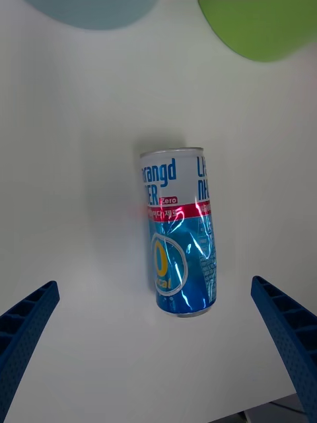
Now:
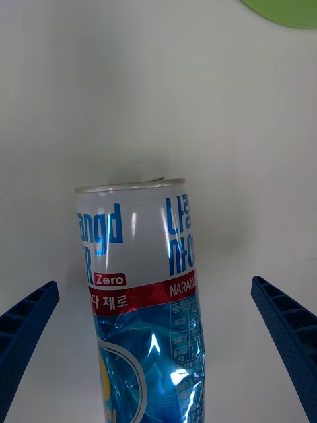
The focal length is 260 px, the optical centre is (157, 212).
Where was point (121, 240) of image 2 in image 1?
[175, 178]
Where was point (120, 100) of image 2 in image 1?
[157, 105]
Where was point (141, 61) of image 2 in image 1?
[169, 82]
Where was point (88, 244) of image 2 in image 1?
[155, 182]
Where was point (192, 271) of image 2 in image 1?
[209, 201]
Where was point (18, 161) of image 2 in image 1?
[97, 140]
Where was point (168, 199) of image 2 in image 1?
[197, 157]
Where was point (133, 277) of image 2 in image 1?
[181, 199]
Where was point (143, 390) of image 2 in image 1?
[185, 267]
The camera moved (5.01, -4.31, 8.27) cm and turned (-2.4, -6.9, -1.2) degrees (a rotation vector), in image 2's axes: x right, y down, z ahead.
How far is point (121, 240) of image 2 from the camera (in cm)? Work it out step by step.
Match in image 1: (175, 178)
Lens distortion: small
Corrected for the turn = (175, 178) rotated by (2.4, 6.9, 1.2) degrees = (208, 167)
Parallax in x = 208 − 121 = 87 px
Pixels from centre = 208 − 157 = 51 px
Depth = (focal length × move right − pixels from centre × move ahead) / parallax = (260 × 5.01 − 51 × 8.27) / 87 = (1302.6 − 421.77) / 87 = 880.83 / 87 = 10.1 cm
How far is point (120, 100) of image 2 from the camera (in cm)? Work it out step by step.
Match in image 1: (157, 105)
Lens distortion: small
Corrected for the turn = (157, 105) rotated by (2.4, 6.9, 1.2) degrees = (191, 91)
Parallax in x = 191 − 120 = 71 px
Pixels from centre = 191 − 157 = 34 px
Depth = (focal length × move right − pixels from centre × move ahead) / parallax = (260 × 5.01 − 34 × 8.27) / 71 = (1302.6 − 281.18) / 71 = 1021.42 / 71 = 14.4 cm
